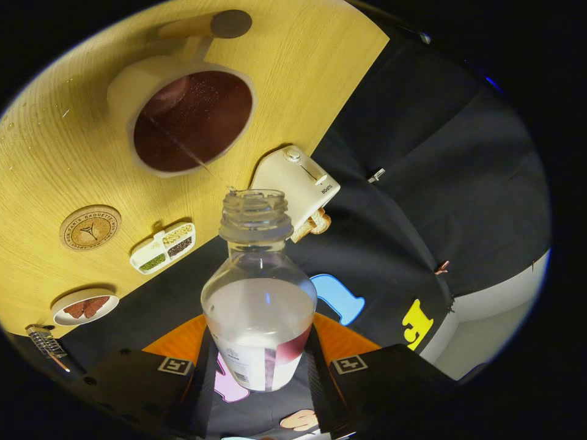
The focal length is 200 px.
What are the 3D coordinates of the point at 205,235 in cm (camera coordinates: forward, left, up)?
(53.3, 25.2, -5.0)

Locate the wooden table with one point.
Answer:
(51,153)

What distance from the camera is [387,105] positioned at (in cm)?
72.0

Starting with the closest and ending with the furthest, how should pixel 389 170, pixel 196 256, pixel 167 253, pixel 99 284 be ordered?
pixel 99 284
pixel 167 253
pixel 196 256
pixel 389 170

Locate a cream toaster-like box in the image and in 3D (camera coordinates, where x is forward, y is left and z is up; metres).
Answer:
(296, 183), at (0.385, -0.007, 0.081)

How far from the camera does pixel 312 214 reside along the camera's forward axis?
1.339 feet

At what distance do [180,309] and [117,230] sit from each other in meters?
0.43

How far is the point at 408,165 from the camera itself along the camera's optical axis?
85.4 cm

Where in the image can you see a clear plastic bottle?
(258, 287)

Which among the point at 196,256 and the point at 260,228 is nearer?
the point at 260,228

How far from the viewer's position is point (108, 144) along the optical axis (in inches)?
4.67

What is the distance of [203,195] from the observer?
0.36 meters

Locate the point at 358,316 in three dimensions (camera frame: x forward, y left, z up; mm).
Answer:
(699, -279, -442)

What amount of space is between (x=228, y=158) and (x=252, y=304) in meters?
0.31

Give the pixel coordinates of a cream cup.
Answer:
[188,120]

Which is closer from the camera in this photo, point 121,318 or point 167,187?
point 167,187

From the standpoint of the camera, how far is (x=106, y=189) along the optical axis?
155 millimetres

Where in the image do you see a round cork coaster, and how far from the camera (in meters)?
[90,228], 0.155 meters

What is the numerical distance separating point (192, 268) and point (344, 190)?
77.0cm

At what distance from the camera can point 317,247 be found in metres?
0.78

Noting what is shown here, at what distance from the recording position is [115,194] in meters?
0.17

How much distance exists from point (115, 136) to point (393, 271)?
1.05 meters
